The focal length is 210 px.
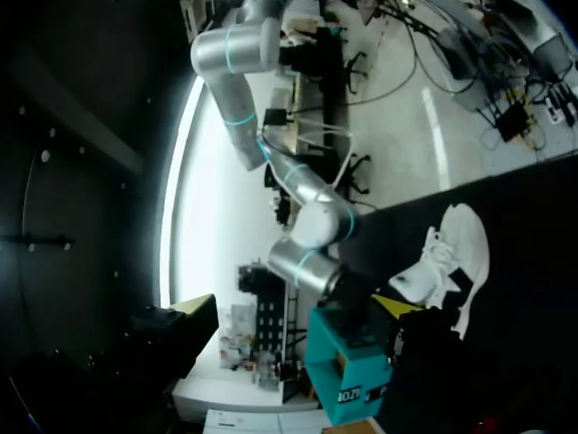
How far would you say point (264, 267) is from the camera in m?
2.72

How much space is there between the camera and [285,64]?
2719 mm

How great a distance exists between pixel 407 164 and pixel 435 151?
33.5cm

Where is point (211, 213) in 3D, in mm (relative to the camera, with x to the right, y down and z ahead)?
(-1199, -56, 3119)

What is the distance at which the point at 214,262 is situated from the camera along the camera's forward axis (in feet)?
9.98

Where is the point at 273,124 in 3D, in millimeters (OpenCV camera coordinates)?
(-235, -1368, 2911)

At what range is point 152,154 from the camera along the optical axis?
2760mm

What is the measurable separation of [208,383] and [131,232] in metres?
2.88

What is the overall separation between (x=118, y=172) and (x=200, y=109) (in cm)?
186.5

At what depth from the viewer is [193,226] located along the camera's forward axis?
3070 millimetres

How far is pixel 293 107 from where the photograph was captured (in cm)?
316.9

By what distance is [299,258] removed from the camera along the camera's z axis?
0.45 metres

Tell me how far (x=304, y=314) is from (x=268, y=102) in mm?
3715

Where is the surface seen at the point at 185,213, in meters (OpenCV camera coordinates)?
(-1.645, -0.058, 3.078)

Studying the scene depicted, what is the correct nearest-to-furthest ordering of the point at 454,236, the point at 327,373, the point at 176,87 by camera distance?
the point at 454,236
the point at 327,373
the point at 176,87

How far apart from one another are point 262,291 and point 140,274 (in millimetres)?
2012

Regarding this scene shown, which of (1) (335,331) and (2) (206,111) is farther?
(2) (206,111)

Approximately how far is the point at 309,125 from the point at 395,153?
1.83 m

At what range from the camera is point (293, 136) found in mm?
2985

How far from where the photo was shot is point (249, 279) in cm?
269.1

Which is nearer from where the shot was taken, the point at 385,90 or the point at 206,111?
the point at 385,90

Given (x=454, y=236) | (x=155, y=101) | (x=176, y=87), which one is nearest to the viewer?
(x=454, y=236)

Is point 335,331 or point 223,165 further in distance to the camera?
point 223,165
